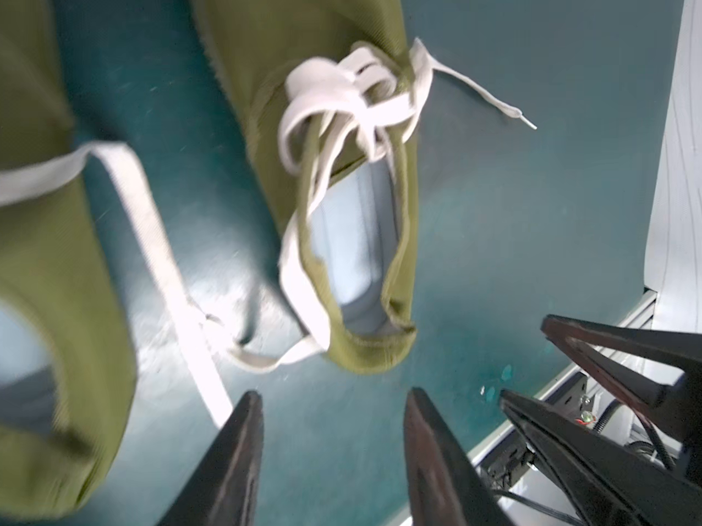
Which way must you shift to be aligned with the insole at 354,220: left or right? right
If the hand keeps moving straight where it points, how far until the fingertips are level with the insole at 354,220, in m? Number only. 0.146
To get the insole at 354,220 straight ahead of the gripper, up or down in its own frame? down
